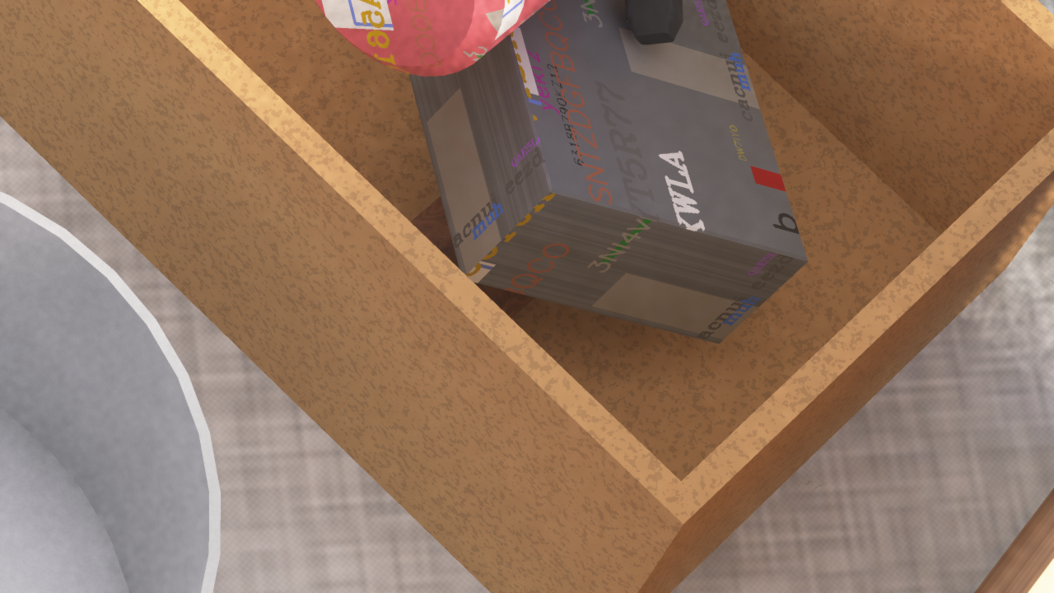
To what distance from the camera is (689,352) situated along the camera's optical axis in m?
1.349

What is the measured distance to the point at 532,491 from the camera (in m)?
1.244

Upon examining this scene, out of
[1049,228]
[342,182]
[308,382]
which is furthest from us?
[1049,228]

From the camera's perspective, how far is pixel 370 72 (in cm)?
136.6

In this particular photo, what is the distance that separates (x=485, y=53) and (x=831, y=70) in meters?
0.180

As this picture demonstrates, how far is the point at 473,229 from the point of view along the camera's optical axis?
1.272m

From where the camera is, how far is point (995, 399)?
1369 millimetres

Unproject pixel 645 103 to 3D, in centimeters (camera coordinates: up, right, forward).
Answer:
(5.6, 3.4, 129.9)

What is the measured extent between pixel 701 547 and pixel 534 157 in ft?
0.408

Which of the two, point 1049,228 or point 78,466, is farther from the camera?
point 1049,228

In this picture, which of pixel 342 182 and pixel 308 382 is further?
pixel 308 382

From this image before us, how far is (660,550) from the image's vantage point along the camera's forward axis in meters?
1.212

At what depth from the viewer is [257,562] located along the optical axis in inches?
50.88

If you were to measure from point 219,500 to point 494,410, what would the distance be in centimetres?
9.4

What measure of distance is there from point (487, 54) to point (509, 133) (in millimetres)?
29

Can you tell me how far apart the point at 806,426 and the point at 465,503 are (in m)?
0.100

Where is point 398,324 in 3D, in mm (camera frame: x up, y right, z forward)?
(-8, -35, 1237)

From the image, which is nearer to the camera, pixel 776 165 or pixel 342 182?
pixel 342 182

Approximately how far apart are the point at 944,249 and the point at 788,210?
76 millimetres

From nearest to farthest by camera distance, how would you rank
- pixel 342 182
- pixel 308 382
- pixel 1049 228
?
pixel 342 182, pixel 308 382, pixel 1049 228

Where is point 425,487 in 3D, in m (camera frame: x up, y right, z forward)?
(-0.055, -0.029, 1.291)

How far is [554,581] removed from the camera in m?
1.270

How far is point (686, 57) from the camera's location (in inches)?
52.19
